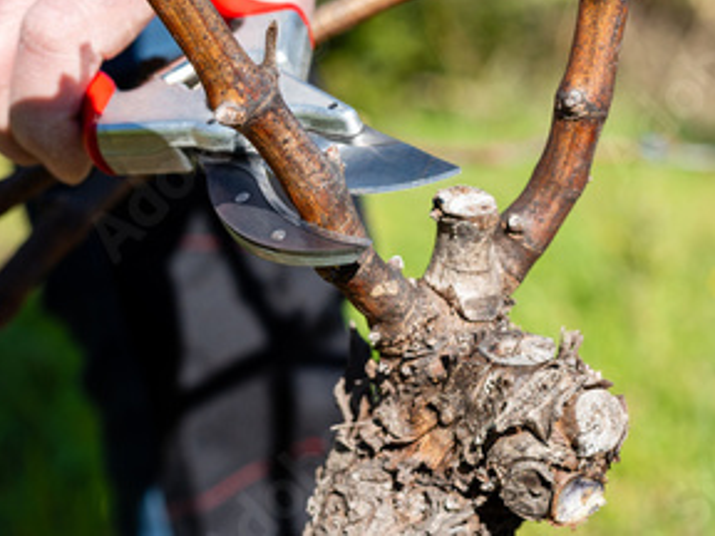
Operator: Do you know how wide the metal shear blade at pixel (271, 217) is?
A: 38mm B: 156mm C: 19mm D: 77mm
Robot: C
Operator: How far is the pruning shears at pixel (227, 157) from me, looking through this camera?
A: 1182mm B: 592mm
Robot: B
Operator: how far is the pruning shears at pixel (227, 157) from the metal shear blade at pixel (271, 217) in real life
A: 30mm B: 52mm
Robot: B
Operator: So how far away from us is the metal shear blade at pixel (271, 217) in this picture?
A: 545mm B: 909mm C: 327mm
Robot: A
